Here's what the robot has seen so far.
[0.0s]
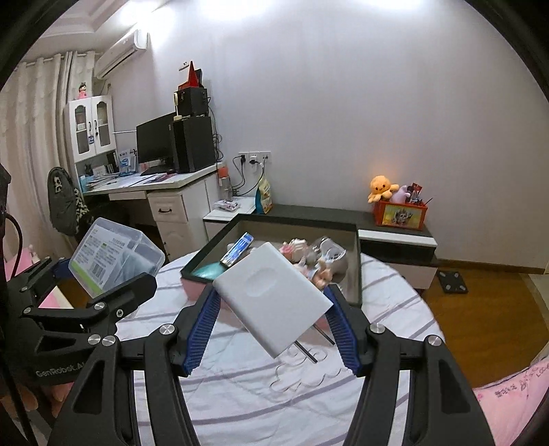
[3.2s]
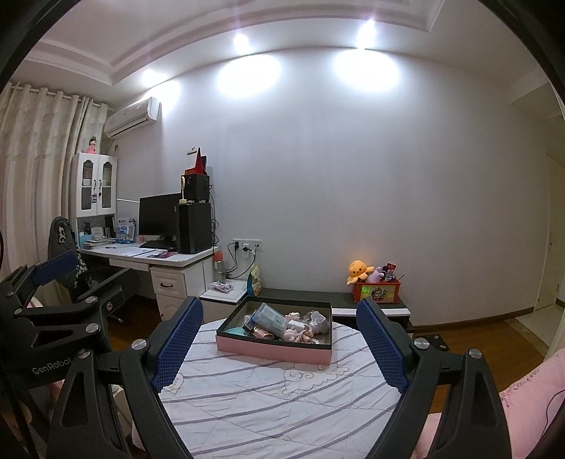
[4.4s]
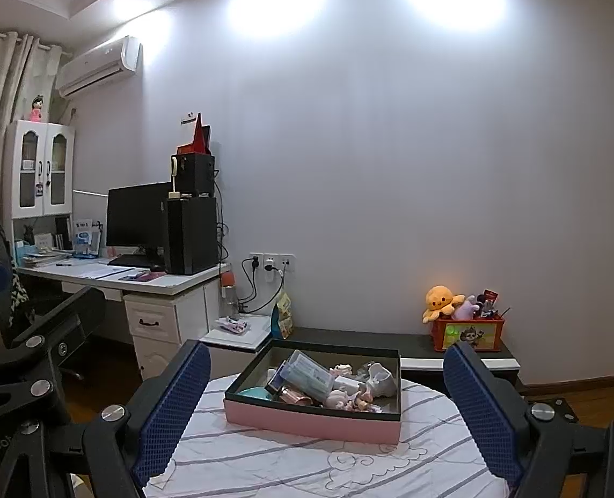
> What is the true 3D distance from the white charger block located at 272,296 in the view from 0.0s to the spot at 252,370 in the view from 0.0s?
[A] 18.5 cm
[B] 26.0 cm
A
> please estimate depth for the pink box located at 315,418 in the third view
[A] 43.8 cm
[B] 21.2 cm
A
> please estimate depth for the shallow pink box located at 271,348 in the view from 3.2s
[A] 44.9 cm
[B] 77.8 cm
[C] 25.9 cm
A
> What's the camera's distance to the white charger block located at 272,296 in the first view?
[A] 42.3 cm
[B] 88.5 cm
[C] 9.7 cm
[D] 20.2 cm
C
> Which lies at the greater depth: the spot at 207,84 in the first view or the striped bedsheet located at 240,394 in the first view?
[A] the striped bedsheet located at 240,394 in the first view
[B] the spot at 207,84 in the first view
B
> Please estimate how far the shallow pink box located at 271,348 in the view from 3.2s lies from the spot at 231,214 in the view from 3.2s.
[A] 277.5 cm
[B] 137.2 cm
B
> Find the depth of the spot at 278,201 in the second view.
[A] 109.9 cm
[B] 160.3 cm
B
